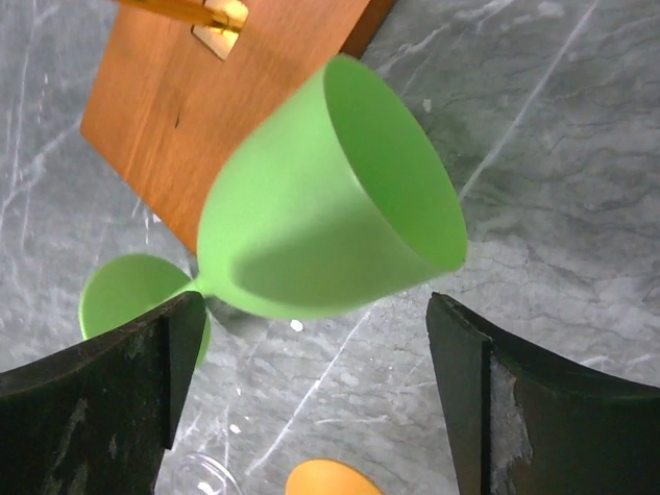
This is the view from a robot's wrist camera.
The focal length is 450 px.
> what depth is the spot at pixel (297, 46) at
18.7 cm.
> what depth is the spot at pixel (316, 96) at
13.1 cm.
> what depth is the spot at pixel (139, 18) at
22.4 cm.
> what depth is the spot at pixel (184, 367) at
12.8 cm.
> what depth is the spot at pixel (379, 237) at
12.7 cm.
> what depth is the spot at pixel (456, 450) at
11.4 cm.
